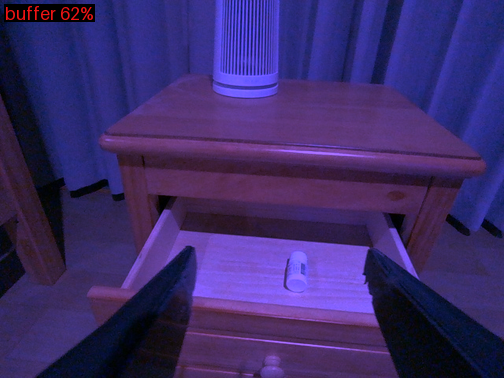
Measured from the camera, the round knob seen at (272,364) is 317 millimetres away.
